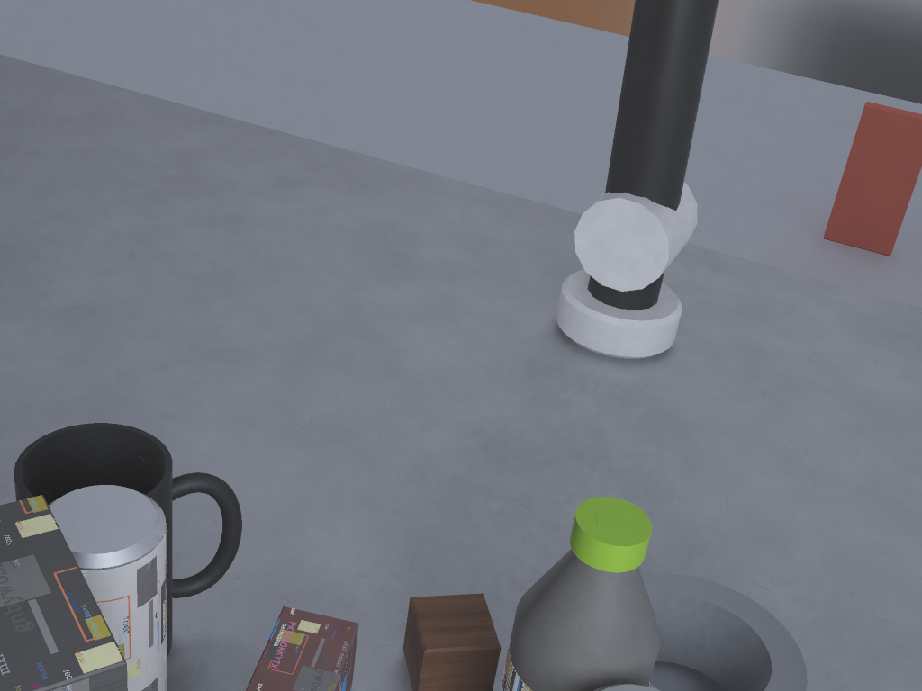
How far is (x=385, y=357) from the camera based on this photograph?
0.88 metres

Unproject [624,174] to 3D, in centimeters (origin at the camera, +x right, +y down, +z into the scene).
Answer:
(12.3, -12.8, 87.7)

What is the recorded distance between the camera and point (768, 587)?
711 mm

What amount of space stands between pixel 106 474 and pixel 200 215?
1.645 feet

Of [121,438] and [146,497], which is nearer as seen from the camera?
[146,497]

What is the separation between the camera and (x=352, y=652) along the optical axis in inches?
22.71

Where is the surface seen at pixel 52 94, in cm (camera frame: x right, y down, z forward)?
(-44.2, -27.1, 126.3)

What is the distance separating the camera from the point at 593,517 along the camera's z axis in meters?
0.45

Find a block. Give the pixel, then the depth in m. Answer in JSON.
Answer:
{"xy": [451, 643], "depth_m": 0.582}

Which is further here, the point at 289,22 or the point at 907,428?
the point at 289,22

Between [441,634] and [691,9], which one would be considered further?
[691,9]

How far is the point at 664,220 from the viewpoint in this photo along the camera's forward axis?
87.3 cm

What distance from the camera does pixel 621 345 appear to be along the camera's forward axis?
36.12 inches

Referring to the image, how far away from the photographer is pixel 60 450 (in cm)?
57.2

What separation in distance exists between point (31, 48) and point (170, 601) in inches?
139.58

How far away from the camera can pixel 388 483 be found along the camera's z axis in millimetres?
751

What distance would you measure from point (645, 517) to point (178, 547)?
32.5 cm

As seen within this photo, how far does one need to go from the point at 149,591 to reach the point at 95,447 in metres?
0.12
